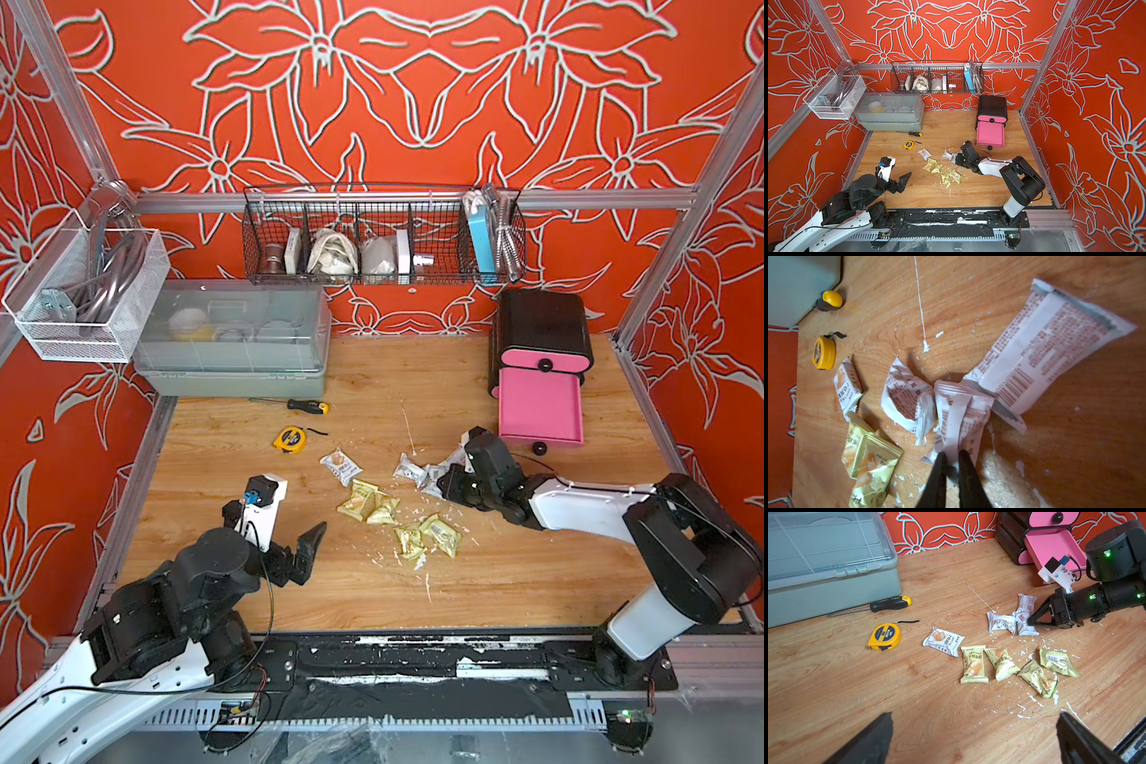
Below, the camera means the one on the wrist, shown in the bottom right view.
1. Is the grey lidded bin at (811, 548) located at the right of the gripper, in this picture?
Nope
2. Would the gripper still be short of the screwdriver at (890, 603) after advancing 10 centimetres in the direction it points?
Yep
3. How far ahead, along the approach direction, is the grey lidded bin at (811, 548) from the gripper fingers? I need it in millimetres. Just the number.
270
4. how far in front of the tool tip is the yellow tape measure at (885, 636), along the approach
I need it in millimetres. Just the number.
248
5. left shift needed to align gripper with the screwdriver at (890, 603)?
Yep
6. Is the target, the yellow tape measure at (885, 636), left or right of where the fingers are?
left
